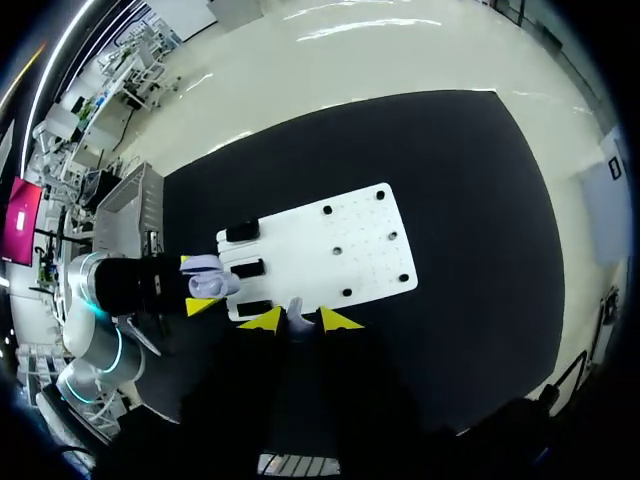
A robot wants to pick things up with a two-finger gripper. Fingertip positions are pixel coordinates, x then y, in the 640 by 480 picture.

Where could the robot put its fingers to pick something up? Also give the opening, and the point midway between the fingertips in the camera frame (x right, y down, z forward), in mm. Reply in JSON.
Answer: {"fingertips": [[245, 220], [249, 247]], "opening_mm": 46, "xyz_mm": [-96, 0, 326]}

